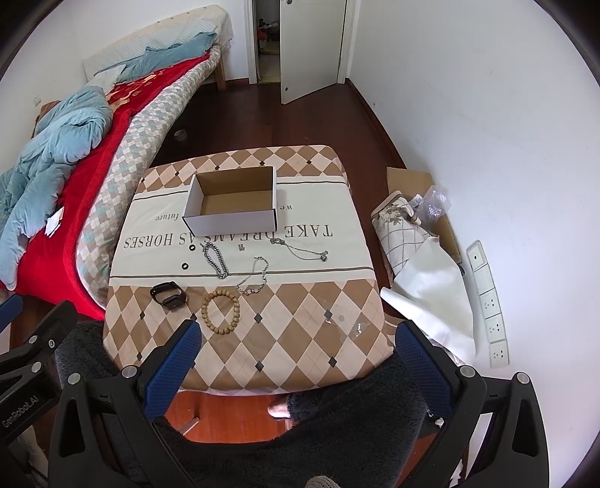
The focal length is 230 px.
How much extra distance from the camera does the empty white cardboard box at x=233, y=202 have compared with the black wristband at x=168, y=295? Roughly is fine.
Answer:
Approx. 10 centimetres.
How far into the scene is the checked table at x=300, y=322, counting from the camera? Roughly is fine.
Answer:
Approx. 38 centimetres.
How far does the point at x=163, y=200 sit from the empty white cardboard box at x=233, y=202? Roughly is fine.
Answer:
Approx. 20 centimetres.
How far is the power strip at x=487, y=304 from me, looking through this camera? Roughly is fine.
Answer:
Approx. 58 centimetres.
Distance of the point at x=279, y=238 from the lens? Roughly is fine.
Answer:
Approx. 46 centimetres.
How far is the point at x=233, y=303 from me, looking through this camera? Roughly is fine.
Answer:
Approx. 39 centimetres.
The point at x=276, y=317 and the point at x=163, y=200: which one is nearer to the camera?
Answer:
The point at x=276, y=317.
Work out how far the point at x=414, y=331 is from the camera's viewpoint. Roughly is fine.
Answer:
Approx. 9 centimetres.
